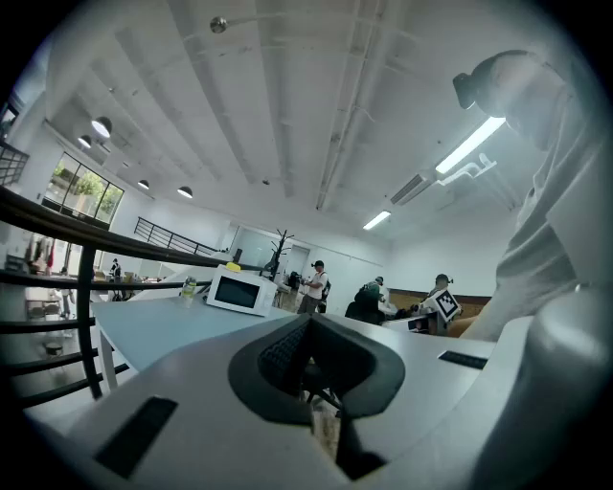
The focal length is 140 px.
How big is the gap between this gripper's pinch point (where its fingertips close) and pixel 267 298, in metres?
0.943

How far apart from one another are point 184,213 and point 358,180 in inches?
251.22

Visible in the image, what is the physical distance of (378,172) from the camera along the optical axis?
101.93 inches

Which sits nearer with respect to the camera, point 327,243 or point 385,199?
point 385,199

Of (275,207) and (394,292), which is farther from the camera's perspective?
(275,207)

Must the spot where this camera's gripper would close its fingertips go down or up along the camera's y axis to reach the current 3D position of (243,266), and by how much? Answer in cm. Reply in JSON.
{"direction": "down", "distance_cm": 26.3}

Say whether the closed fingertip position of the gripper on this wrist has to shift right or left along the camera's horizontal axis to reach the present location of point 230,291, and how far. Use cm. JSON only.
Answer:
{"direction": "left", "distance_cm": 50.5}

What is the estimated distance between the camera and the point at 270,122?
214.9 centimetres

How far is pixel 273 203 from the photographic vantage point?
4.998 metres

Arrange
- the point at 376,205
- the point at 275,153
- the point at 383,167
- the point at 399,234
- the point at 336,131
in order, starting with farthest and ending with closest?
the point at 399,234 > the point at 376,205 > the point at 275,153 > the point at 383,167 > the point at 336,131

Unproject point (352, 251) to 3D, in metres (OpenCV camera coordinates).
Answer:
(1.534, 0.242, 4.684)

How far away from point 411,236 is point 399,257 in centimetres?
73.1

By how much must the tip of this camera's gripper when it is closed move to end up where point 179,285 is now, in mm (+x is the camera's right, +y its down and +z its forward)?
(-908, 243, 696)

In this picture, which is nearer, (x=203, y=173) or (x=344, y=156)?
(x=344, y=156)

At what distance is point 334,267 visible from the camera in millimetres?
4621

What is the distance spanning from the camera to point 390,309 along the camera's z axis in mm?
3475

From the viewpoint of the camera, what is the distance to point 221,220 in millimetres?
4768

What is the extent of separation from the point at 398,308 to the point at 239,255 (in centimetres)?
510.4

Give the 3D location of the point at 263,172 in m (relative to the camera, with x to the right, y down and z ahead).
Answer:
(-1.308, -2.174, 4.038)

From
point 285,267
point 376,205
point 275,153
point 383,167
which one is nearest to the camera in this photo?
point 383,167

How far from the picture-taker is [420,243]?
328.9 cm

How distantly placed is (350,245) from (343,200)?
5.015 ft

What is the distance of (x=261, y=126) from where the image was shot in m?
2.415

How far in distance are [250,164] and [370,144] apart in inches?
129.71

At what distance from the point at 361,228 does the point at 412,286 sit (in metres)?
2.490

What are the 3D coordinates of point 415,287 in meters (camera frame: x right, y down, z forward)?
(2.700, 1.092, 3.033)

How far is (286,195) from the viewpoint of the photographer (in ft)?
15.790
